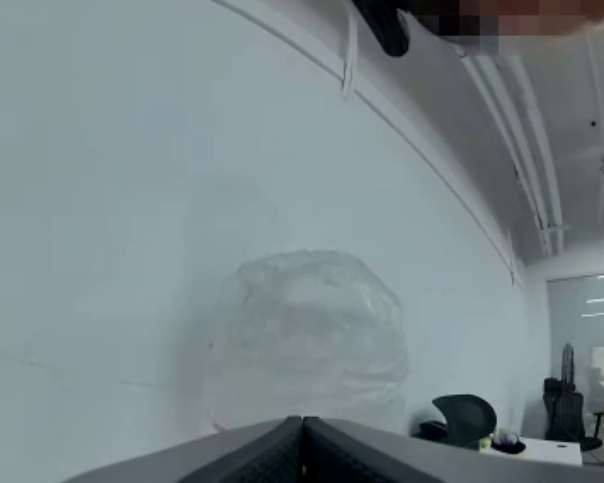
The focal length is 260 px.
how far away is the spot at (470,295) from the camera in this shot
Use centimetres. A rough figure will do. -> Roughly 115 centimetres from the viewpoint.
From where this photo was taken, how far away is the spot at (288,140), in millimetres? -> The camera is 608 millimetres from the spot at (288,140).
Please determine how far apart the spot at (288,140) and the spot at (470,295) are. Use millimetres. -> My estimate is 1148 millimetres.
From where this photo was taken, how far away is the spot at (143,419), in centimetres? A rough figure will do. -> Roughly 27 centimetres.
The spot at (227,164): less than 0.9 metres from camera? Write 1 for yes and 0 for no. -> 1
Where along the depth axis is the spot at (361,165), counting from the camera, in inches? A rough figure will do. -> The depth is 30 inches.
